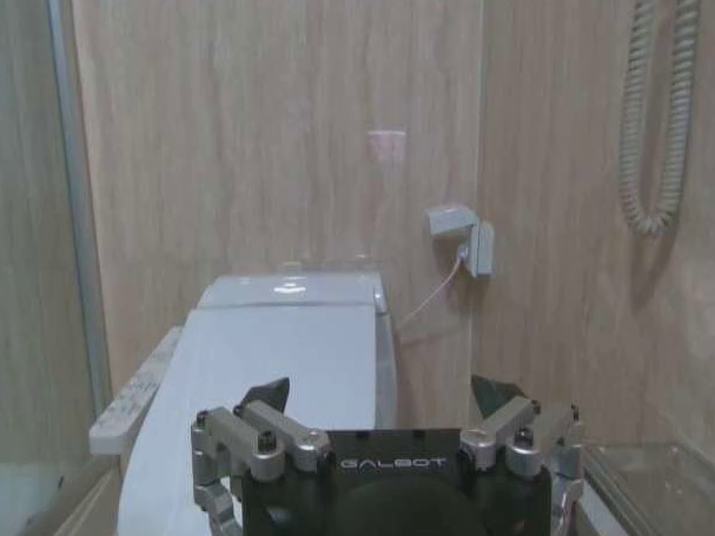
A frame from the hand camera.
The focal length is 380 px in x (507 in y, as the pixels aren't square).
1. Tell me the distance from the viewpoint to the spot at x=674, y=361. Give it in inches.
14.5 in
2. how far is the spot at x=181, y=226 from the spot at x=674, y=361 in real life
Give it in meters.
1.078 m
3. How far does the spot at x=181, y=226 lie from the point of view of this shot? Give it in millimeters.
1065 mm
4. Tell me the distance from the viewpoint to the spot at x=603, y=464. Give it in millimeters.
334 mm
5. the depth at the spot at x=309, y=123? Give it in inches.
40.7 in
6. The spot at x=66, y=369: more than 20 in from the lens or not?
Yes
